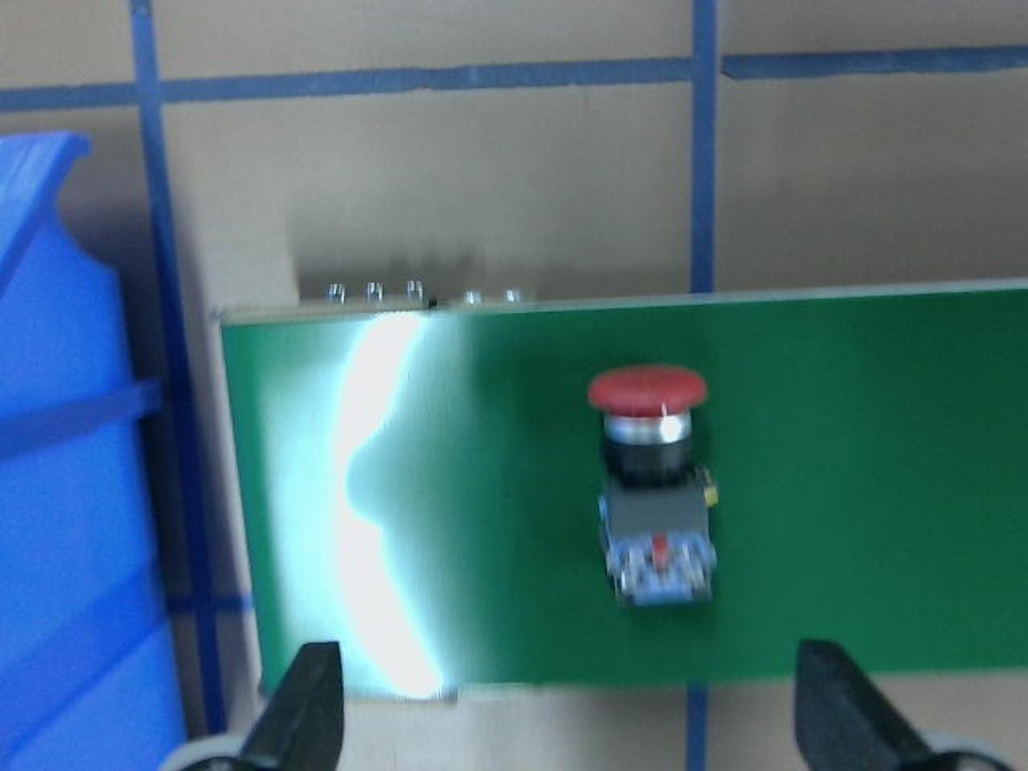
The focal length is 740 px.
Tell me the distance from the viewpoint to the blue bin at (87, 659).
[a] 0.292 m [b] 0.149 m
a
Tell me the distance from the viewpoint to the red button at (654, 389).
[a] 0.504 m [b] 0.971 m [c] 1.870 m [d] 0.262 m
d
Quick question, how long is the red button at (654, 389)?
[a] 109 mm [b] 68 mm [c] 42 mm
c
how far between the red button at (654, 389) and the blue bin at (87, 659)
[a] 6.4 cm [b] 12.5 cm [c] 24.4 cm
c
